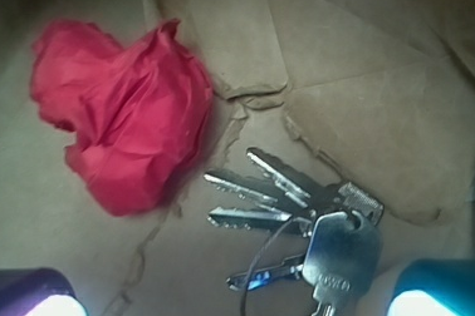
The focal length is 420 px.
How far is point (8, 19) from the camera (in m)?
0.138
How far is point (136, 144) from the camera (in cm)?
10.8
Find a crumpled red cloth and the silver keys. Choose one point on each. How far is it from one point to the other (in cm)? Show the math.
Crumpled red cloth: pixel (125, 115), depth: about 10.3 cm
Silver keys: pixel (341, 253), depth: about 13.6 cm
Gap across the image: about 7.6 cm
Depth gap = 13.6 - 10.3 = 3.3 cm
Distance = sqrt(gap across the image^2 + depth gap^2) = sqrt(7.6^2 + 3.3^2) = 8.3 cm
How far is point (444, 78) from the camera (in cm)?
15.3
